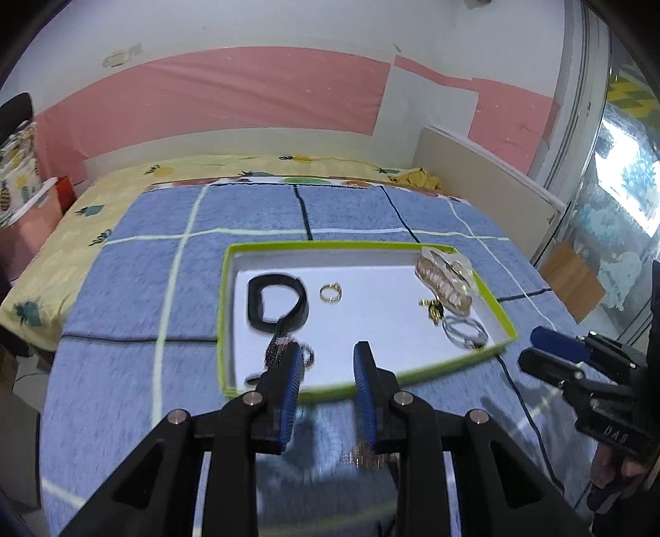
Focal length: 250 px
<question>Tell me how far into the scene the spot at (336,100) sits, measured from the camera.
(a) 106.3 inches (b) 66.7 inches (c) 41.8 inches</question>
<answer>(c) 41.8 inches</answer>
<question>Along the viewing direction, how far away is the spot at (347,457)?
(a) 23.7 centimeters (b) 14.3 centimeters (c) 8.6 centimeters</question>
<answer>(b) 14.3 centimeters</answer>
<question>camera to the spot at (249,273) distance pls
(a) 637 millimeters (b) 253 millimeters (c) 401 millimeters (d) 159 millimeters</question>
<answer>(b) 253 millimeters</answer>
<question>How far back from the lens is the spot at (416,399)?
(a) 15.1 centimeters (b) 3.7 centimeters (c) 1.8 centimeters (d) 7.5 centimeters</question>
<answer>(d) 7.5 centimeters</answer>
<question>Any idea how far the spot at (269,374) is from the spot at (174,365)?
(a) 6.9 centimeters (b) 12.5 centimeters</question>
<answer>(b) 12.5 centimeters</answer>
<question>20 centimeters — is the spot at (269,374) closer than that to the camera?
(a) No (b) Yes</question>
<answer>(b) Yes</answer>
